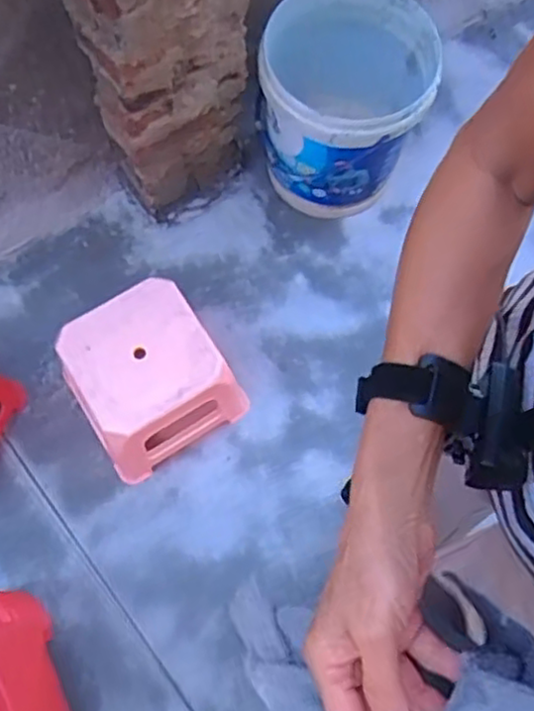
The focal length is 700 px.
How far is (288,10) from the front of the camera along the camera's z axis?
118.0cm

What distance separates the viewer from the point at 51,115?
1159 millimetres

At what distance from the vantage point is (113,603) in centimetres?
119.2

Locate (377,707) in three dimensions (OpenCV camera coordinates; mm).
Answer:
(53, 168, 342)

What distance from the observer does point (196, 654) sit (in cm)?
115.8

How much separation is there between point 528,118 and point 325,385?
3.292 feet

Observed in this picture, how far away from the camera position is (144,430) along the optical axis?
3.605 feet

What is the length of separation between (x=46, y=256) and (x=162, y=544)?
23.48 inches

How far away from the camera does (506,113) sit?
35.8 centimetres

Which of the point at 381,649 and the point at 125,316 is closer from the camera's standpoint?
the point at 381,649

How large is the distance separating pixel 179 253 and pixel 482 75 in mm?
821

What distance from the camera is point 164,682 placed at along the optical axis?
45.89 inches

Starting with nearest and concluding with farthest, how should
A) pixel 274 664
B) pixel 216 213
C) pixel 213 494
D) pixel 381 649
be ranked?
pixel 381 649
pixel 274 664
pixel 213 494
pixel 216 213

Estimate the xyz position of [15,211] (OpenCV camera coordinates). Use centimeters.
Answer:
(-46.3, -26.6, 129.2)

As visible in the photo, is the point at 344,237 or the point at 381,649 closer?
the point at 381,649

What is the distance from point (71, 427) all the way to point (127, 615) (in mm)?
339

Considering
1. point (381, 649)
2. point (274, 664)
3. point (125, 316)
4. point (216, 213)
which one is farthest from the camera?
point (216, 213)

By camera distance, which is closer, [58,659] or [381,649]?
[381,649]

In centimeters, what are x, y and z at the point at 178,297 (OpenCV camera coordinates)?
(-14.3, -9.4, 114.2)

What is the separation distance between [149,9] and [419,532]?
804mm

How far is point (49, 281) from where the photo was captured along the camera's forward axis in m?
1.37

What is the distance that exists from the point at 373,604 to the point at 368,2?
115.6 cm

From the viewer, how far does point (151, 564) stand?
1.21 m
